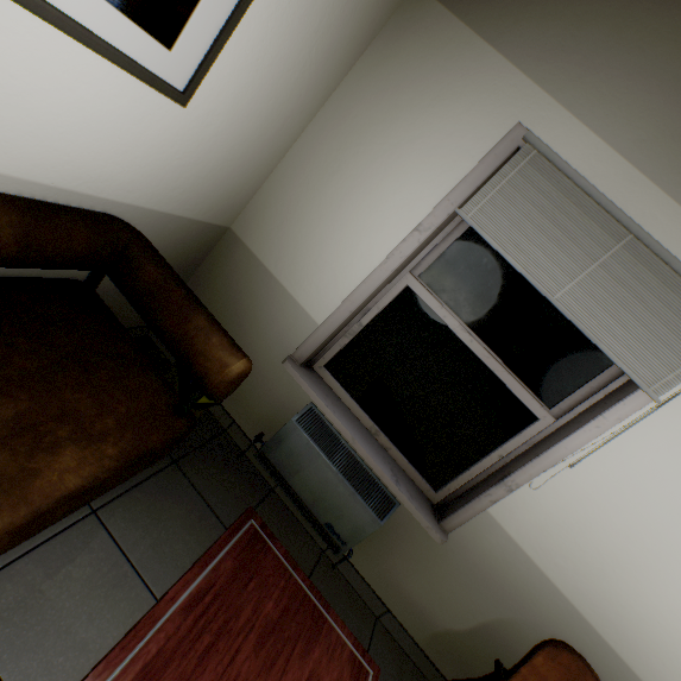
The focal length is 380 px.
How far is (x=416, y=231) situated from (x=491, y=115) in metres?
0.64

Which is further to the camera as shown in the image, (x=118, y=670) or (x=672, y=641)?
(x=672, y=641)

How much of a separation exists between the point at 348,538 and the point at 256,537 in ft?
3.07

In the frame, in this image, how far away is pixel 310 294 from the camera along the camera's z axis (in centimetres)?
227

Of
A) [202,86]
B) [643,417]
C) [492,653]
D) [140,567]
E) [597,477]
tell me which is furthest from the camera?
[492,653]

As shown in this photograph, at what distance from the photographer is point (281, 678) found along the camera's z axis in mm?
1232

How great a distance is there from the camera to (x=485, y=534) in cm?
216

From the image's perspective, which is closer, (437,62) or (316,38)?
(316,38)

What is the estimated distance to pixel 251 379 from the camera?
97.7 inches

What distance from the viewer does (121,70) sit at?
46.7 inches

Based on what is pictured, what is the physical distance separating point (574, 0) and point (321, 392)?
7.39ft

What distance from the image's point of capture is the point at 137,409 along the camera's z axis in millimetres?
1491

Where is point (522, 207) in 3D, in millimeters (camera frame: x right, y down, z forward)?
(865, -640, 1838)

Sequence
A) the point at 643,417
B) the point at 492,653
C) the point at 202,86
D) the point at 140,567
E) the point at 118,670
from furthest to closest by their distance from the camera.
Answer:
the point at 492,653, the point at 643,417, the point at 140,567, the point at 202,86, the point at 118,670

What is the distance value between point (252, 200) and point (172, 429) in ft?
4.75

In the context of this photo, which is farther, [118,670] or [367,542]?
[367,542]

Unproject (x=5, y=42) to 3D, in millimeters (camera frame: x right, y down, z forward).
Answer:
(-872, -775, 929)

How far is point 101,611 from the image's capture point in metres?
1.44

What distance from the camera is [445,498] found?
230cm

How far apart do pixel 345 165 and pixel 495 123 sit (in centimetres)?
77

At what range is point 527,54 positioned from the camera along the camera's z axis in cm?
178

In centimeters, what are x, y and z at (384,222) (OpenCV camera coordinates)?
(24, -65, 208)

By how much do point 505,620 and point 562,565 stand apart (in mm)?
475
